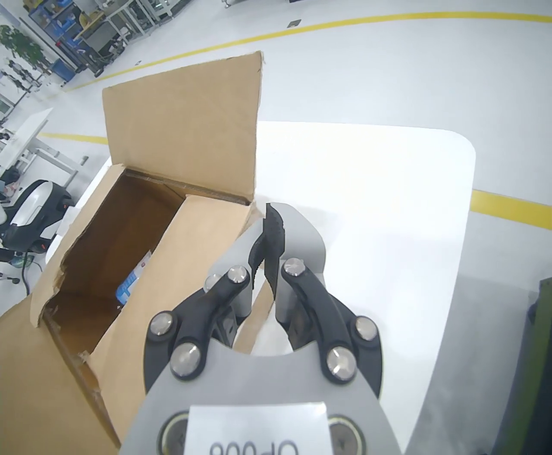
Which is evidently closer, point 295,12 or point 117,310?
point 117,310

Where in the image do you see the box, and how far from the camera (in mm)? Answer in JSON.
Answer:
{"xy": [185, 121], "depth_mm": 220}

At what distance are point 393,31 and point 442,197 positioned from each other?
1.827 metres

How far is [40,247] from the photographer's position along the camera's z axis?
1819mm

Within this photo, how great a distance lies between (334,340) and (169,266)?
0.207 metres

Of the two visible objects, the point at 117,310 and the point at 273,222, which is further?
the point at 117,310

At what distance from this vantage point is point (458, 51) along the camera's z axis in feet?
3.505

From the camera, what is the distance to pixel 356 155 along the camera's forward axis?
0.355 m

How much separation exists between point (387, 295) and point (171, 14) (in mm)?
5617

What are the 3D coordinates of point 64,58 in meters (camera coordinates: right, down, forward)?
(-4.355, -3.573, 4.051)

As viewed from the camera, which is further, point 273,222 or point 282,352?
point 282,352

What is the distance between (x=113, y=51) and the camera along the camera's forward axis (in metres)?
3.851

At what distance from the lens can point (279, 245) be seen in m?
0.103

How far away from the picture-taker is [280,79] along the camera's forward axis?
1.573 meters

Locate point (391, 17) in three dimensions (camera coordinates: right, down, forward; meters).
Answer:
(0.965, -1.557, 1.399)

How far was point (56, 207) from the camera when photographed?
1823mm

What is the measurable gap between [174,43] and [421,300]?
4.135 m

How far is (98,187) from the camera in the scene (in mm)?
327
